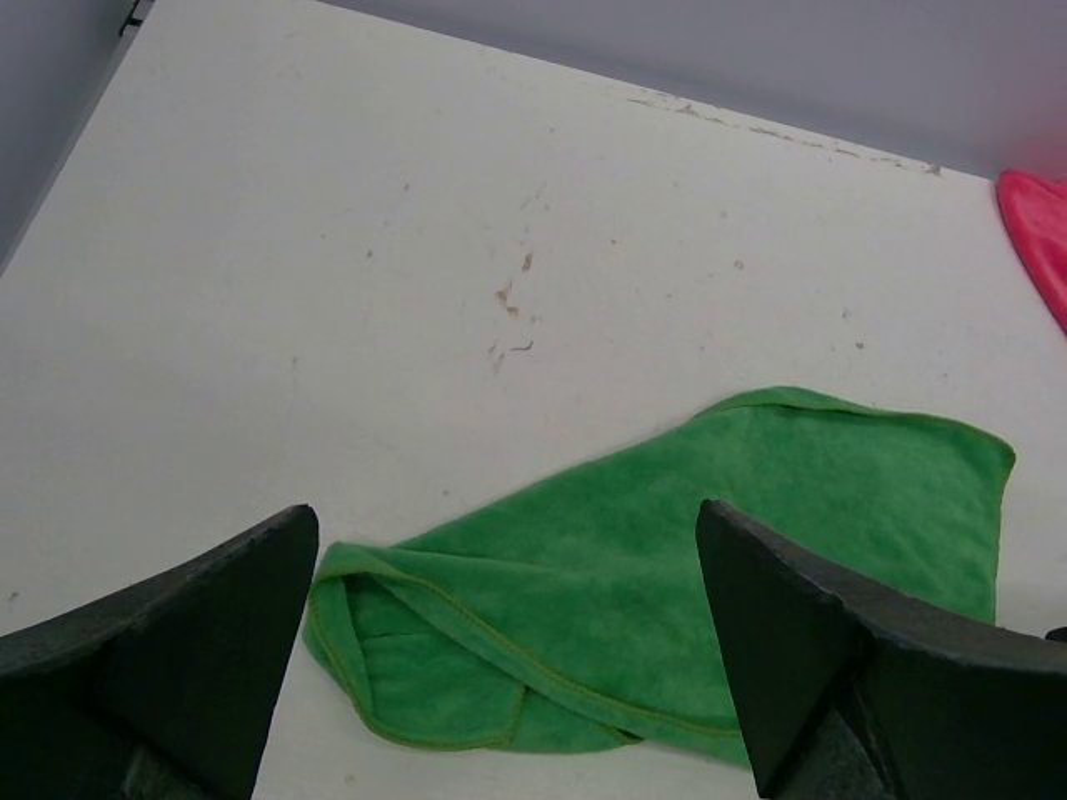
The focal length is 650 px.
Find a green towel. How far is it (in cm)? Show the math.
Pixel: (542, 624)
Opposite edges: (624, 450), (738, 760)
Apparent span = sqrt((738 - 624)**2 + (760 - 450)**2) = 330 px
Real span ~ 18.1 cm
Depth = focal length * real span / apparent span = 650 * 18.1 / 330 = 35.7 cm
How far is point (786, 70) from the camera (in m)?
0.531
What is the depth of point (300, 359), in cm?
39.8
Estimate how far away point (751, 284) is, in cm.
48.5
